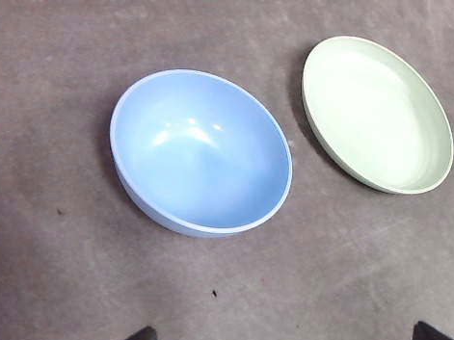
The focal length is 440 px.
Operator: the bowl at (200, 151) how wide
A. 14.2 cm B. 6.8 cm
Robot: A.
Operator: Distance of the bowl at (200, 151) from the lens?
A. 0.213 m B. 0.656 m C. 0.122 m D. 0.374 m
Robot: D.
